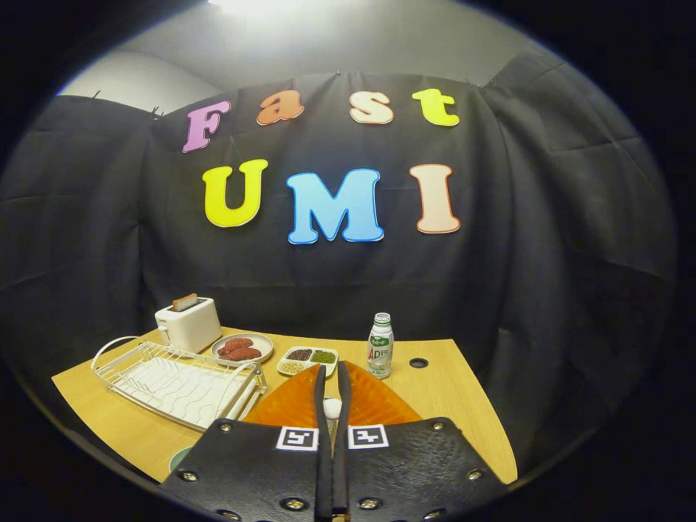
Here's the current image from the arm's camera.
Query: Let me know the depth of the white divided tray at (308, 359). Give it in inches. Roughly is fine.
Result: Approx. 23 inches
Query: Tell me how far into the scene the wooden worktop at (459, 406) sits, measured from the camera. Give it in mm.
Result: Approx. 363 millimeters
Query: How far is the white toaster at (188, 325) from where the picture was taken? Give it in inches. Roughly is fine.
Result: Approx. 22 inches
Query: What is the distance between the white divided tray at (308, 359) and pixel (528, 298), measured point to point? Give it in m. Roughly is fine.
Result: Approx. 0.73 meters
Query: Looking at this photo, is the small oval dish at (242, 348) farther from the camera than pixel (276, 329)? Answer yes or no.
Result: No
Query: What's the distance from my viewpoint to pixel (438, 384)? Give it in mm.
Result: Approx. 454 millimeters
